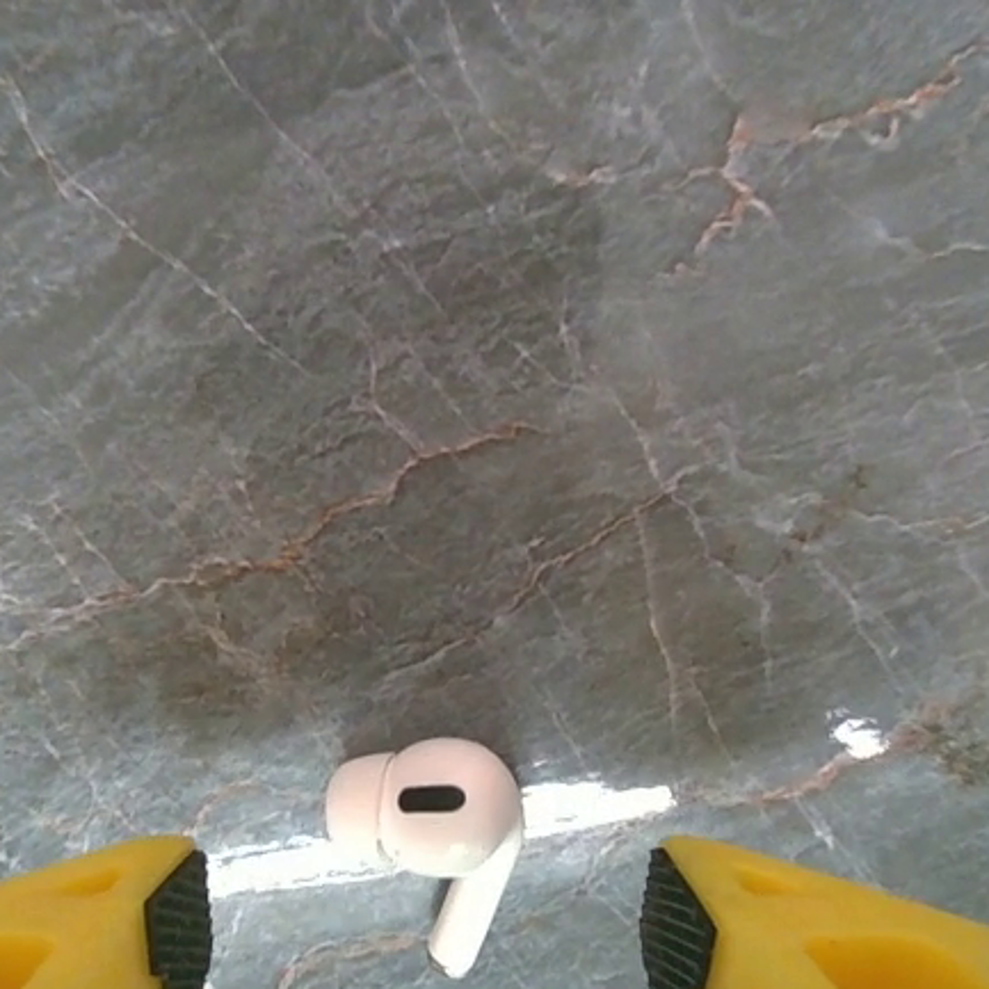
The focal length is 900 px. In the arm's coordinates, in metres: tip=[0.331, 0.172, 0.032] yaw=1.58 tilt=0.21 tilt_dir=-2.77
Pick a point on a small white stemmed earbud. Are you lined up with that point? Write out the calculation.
Small white stemmed earbud: pixel (430, 809)
Going straight down, the gripper lands at: (428, 856)
Gap right in the image: about 0.000 m
Gap up in the image: about 0.005 m
Image right, in the arm's axes = (cos(yaw), sin(yaw)) = (cos(1.58), sin(1.58)) = (-0.009, 1.000)
Image up, in the arm's axes = (-sin(yaw), cos(yaw)) = (-1.000, -0.009)
Move = gap right * image right + gap up * image up = 0.000 * (-0.009, 1.000) + 0.005 * (-1.000, -0.009) = (-0.005, 0.000) m
Goal = tip + move = (0.331, 0.172) + (-0.005, 0.000) = (0.326, 0.172) m
Length of the move = sqrt((-0.005)^2 + 0.000^2) = 0.005 m
Lined up (within 0.02 m)? 0.005 < 0.02, so yes
